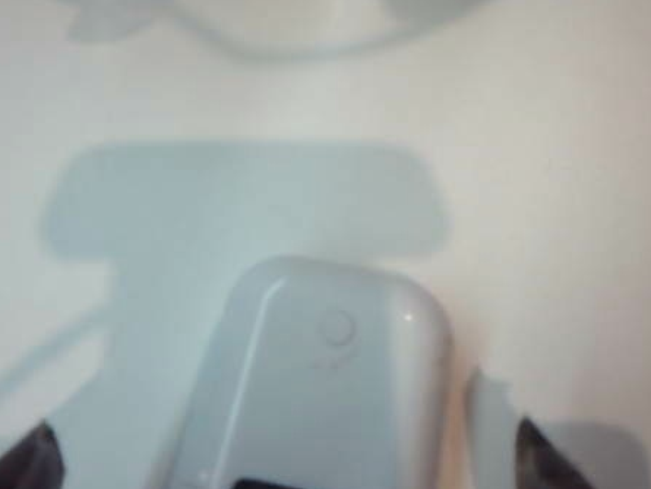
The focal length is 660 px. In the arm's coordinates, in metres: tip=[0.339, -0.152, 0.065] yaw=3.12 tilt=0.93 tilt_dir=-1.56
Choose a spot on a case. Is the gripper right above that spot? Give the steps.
Case: pixel (310, 393)
Spot straight below the gripper: (293, 452)
Error right in the image ~ 0.002 m
Error up in the image ~ 0.009 m
Image right, in the arm's axes = (cos(yaw), sin(yaw)) = (cos(3.12), sin(3.12)) = (-1.000, 0.022)
Image up, in the arm's axes = (-sin(yaw), cos(yaw)) = (-0.022, -1.000)
Move = error right * image right + error up * image up = 0.002 * (-1.000, 0.022) + 0.009 * (-0.022, -1.000) = (-0.002, -0.009) m
Target = tip + move = (0.339, -0.152) + (-0.002, -0.009) = (0.337, -0.161) m
Length of the move = sqrt((-0.002)**2 + (-0.009)**2) = 0.009 m
Lined up (within 0.02 m)? 0.009 < 0.02, so yes
